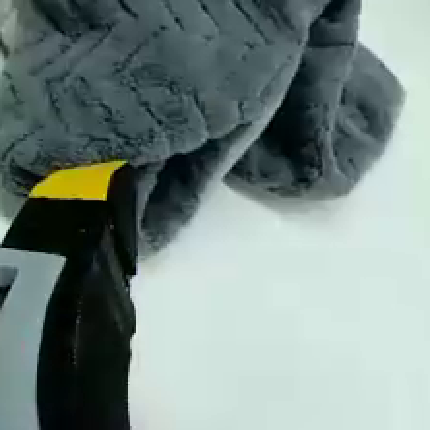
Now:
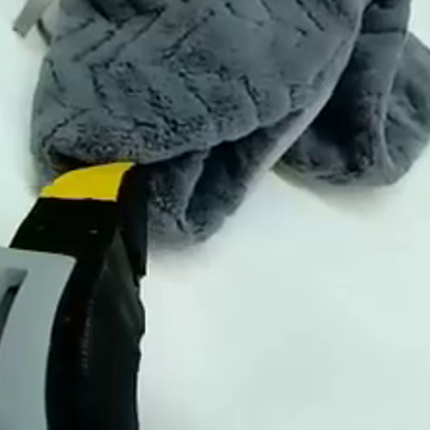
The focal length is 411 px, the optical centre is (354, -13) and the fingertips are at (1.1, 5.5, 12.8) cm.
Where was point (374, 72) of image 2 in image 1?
[322, 85]
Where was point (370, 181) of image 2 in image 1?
[320, 192]
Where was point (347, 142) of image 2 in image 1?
[295, 154]
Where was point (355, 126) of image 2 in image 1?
[303, 138]
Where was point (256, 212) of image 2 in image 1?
[209, 222]
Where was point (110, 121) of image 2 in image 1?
[66, 137]
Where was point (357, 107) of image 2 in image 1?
[305, 119]
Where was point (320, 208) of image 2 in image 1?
[272, 219]
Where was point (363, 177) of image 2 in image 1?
[312, 188]
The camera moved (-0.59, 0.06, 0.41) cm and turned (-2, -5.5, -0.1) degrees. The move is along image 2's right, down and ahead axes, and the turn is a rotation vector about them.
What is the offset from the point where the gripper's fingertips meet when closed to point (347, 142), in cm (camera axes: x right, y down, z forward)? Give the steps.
Same point in image 1: (295, 154)
Lens distortion: large, but it mostly cancels out here
Without the rotation = (295, 154) rotated by (2, 5.5, 0.1) degrees = (335, 136)
Shift in x = 335 − 347 = -12 px
Pixels from centre = 335 − 354 = -19 px
Depth = (focal length × move right − pixels from centre × move ahead) / shift = (411 × (-0.59) − (-19) × 0.41) / (-12) = (-242.49 − (-7.79)) / (-12) = -234.7 / (-12) = 19.6 cm
Right of the camera ≈ -0.3 cm
Down from the camera ≈ 7.7 cm
Offset = (right, down, depth) − fingertips = (-0.3, 7.7, 19.6) − (1.1, 5.5, 12.8) = (-1.4, 2.2, 6.8) cm
Between the fingers? no
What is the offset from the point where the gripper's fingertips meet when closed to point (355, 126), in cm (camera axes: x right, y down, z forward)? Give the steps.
Same point in image 1: (303, 138)
Lens distortion: too large to triangulate
Depth by eye ≈ 18.8 cm
Right of the camera ≈ 0.0 cm
Down from the camera ≈ 6.6 cm
Offset = (right, down, depth) − fingertips = (0.0, 6.6, 18.8) − (1.1, 5.5, 12.8) = (-1.1, 1.1, 6.0) cm
Between the fingers? no
